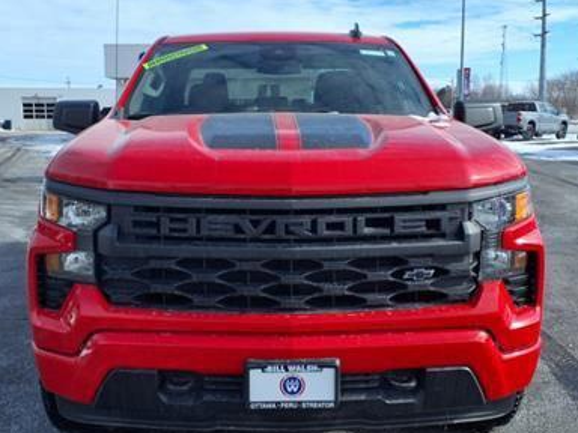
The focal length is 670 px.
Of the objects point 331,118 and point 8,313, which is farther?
point 8,313

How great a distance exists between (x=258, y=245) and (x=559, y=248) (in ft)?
18.6

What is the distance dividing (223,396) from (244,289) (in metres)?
0.37

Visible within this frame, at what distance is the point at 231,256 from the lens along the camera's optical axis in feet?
7.39

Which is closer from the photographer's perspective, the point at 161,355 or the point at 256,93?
the point at 161,355

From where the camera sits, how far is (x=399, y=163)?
2339mm

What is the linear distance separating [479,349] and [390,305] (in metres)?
0.34

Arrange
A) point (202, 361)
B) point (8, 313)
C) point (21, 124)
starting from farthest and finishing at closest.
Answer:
point (21, 124) > point (8, 313) > point (202, 361)

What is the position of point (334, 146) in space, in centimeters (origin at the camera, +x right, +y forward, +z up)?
(17, 246, 26)

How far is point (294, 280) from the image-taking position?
7.46 feet

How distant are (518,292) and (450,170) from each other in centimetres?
54

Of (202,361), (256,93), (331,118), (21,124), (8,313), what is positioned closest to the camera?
(202,361)

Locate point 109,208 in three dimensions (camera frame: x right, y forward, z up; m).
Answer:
(-0.62, 2.31, 0.03)

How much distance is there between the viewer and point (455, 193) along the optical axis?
2318 millimetres

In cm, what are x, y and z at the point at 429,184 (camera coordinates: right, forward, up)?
(48, 230, 11)

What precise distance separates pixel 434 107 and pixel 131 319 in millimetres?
2216

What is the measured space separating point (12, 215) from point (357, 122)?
7543mm

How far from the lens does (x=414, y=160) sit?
2.37 meters

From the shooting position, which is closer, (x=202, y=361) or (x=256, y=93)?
(x=202, y=361)

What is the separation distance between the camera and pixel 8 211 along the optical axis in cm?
965

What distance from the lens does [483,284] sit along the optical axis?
2.38 m

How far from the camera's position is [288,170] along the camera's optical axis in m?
2.27

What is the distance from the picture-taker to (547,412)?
3277 mm
